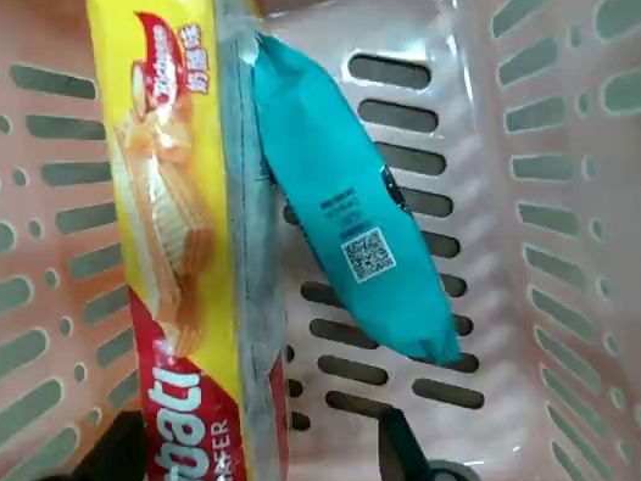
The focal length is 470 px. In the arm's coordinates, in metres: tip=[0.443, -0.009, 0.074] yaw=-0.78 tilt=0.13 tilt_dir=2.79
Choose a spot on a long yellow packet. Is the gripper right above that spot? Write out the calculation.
Long yellow packet: pixel (176, 23)
Going straight down, the gripper lands at: (264, 419)
Gap right in the image ≈ -0.014 m
Gap up in the image ≈ 0.115 m
Image right, in the arm's axes = (cos(yaw), sin(yaw)) = (cos(-0.78), sin(-0.78)) = (0.711, -0.703)
Image up, in the arm's axes = (-sin(yaw), cos(yaw)) = (0.703, 0.711)
Move = gap right × image right + gap up × image up = -0.014 × (0.711, -0.703) + 0.115 × (0.703, 0.711) = (0.071, 0.092) m
Goal = tip + move = (0.443, -0.009) + (0.071, 0.092) = (0.514, 0.083) m
Distance to move = √(0.071² + 0.092²) = 0.116 m
Lined up (within 0.02 m)? 0.116 ≥ 0.02, so no
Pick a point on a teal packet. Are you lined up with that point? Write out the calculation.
Teal packet: pixel (333, 175)
Going straight down, the gripper lands at: (264, 419)
Gap right in the image ≈ 0.021 m
Gap up in the image ≈ 0.080 m
Image right, in the arm's axes = (cos(yaw), sin(yaw)) = (cos(-0.78), sin(-0.78)) = (0.711, -0.703)
Image up, in the arm's axes = (-sin(yaw), cos(yaw)) = (0.703, 0.711)
Move = gap right × image right + gap up × image up = 0.021 × (0.711, -0.703) + 0.080 × (0.703, 0.711) = (0.071, 0.042) m
Goal = tip + move = (0.443, -0.009) + (0.071, 0.042) = (0.514, 0.033) m
Distance to move = √(0.071² + 0.042²) = 0.082 m
Lined up (within 0.02 m)? 0.082 ≥ 0.02, so no
